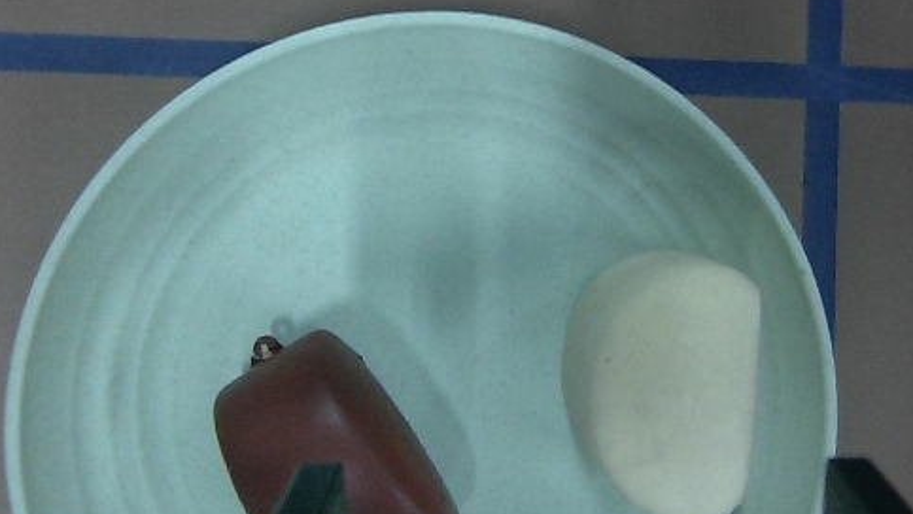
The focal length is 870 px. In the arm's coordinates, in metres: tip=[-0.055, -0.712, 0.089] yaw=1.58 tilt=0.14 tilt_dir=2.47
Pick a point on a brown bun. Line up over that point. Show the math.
Brown bun: at (327, 446)
Going straight down, the gripper lands at: (534, 389)
Error right in the image ≈ -0.051 m
Error up in the image ≈ -0.003 m
Image right, in the arm's axes = (cos(yaw), sin(yaw)) = (cos(1.58), sin(1.58)) = (-0.009, 1.000)
Image up, in the arm's axes = (-sin(yaw), cos(yaw)) = (-1.000, -0.009)
Move = error right × image right + error up × image up = -0.051 × (-0.009, 1.000) + (-0.003) × (-1.000, -0.009) = (0.003, -0.051) m
Target = tip + move = (-0.055, -0.712) + (0.003, -0.051) = (-0.052, -0.763) m
Distance to move = √(0.003² + (-0.051)²) = 0.051 m
Already lined up (within 0.02 m)? 0.051 ≥ 0.02, so no
